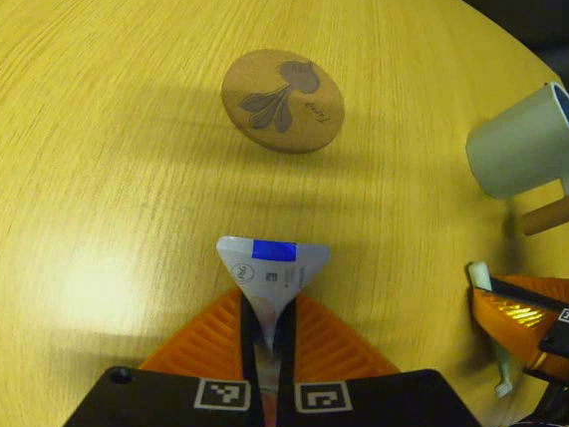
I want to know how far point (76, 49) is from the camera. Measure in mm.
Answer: 143 millimeters.
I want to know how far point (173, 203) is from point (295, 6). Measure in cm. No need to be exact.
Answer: 21 centimeters.
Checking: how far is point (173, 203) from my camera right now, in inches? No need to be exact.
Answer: 6 inches.
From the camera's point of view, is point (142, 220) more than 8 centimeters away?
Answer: Yes.
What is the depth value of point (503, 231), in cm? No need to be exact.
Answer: 24 centimeters.
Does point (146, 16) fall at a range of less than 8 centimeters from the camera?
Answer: No.
